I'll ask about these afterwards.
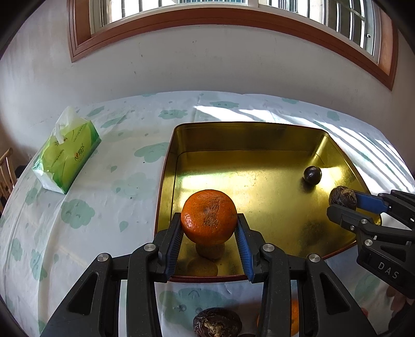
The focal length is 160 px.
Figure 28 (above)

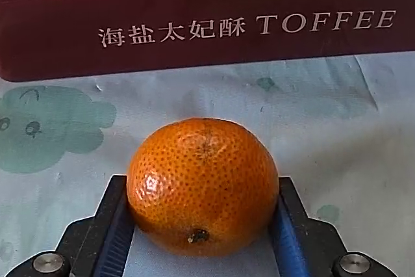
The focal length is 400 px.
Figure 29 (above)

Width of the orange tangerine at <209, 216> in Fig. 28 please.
About 38 millimetres, judging by the image.
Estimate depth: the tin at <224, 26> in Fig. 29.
Somewhere near 152 millimetres.
